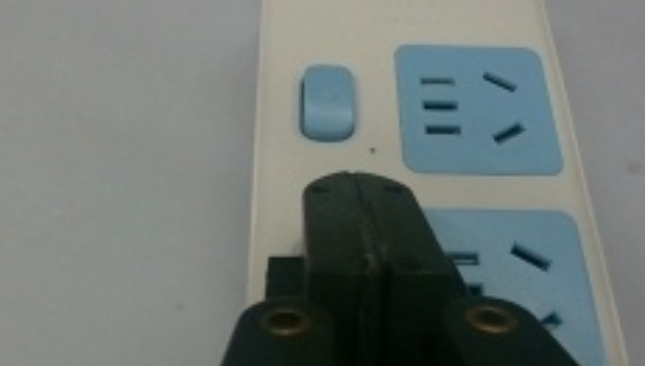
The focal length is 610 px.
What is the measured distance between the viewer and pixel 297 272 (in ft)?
0.29

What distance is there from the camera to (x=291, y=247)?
9.8cm

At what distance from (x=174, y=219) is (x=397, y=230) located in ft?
0.27

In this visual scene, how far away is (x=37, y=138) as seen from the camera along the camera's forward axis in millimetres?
160

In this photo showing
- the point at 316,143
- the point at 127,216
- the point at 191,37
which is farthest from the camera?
the point at 191,37

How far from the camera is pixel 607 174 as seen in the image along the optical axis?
0.17 m

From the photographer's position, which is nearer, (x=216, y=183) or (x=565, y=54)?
(x=216, y=183)

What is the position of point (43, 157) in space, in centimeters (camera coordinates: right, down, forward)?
(-7.4, -0.7, 15.7)

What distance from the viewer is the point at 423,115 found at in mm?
134

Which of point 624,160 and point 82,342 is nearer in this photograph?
point 82,342

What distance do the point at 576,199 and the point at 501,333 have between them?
0.219 ft

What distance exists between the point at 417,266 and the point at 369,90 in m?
0.07

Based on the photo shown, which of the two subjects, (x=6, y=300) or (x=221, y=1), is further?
(x=221, y=1)

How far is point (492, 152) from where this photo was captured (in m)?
0.13

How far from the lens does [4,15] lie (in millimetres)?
180

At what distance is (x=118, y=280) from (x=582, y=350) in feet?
0.33

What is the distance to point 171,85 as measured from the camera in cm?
17.1

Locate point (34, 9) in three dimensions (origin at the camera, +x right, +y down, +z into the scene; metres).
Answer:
(-0.088, -0.053, 0.181)

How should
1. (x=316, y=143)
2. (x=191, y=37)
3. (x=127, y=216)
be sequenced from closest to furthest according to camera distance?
(x=316, y=143)
(x=127, y=216)
(x=191, y=37)

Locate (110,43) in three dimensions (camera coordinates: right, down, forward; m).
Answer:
(-0.063, -0.041, 0.177)

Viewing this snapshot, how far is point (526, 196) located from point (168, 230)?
3.30 inches

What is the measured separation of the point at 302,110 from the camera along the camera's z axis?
0.13 meters

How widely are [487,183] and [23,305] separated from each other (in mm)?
108
